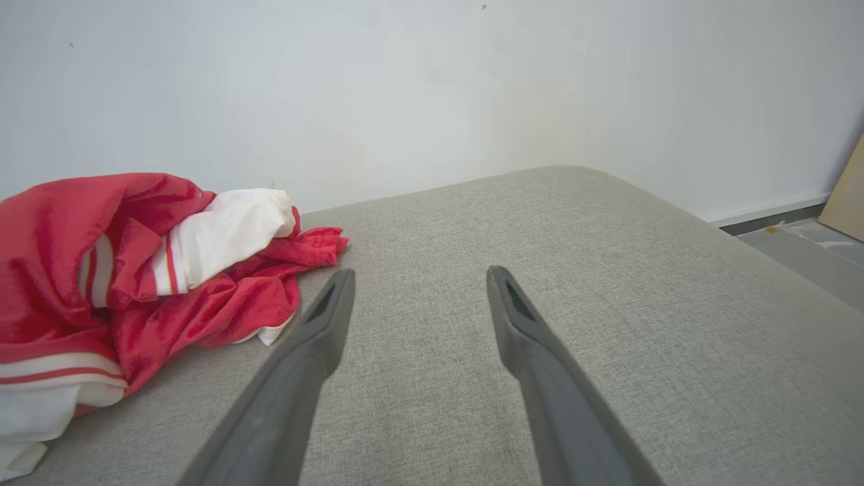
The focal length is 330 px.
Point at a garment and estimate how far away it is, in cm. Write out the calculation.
Pixel: (118, 240)
Endpoints: (77, 179), (171, 356)
Size in pixels = √((171 − 77)² + (356 − 179)²) = 200 px
Actual size ≈ 12.0 cm
Distance from the camera = focal length × actual size ÷ size in pixels = 330 × 12.0 ÷ 200 = 19.8 cm
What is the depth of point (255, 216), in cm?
23.9
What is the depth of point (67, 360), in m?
0.160
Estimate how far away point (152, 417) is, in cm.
18.7
